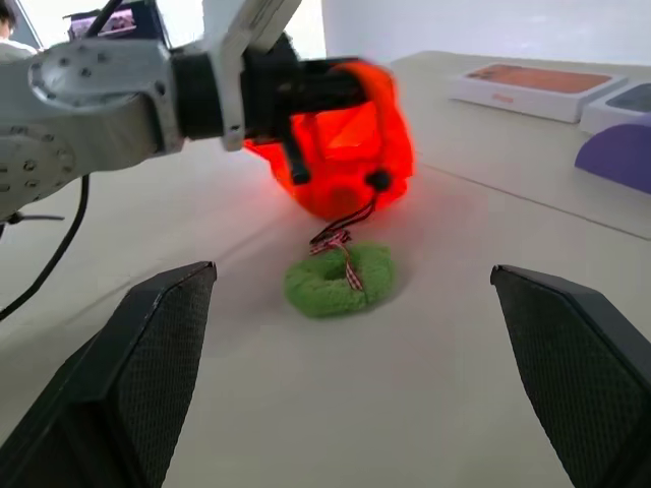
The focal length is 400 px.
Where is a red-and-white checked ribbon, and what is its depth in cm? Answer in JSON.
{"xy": [336, 241], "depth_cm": 28.3}
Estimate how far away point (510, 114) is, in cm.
45.7
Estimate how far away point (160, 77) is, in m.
0.208
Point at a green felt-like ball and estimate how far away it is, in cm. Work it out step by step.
Location: (317, 289)
Opposite edges: (285, 294), (394, 269)
Apparent size = sqrt((394 - 285)^2 + (294 - 269)^2) = 112 px
Physical size ≈ 7.0 cm
Distance from the camera = focal length * physical size / apparent size = 400 * 7.0 / 112 = 25.0 cm
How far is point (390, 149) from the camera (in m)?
0.285
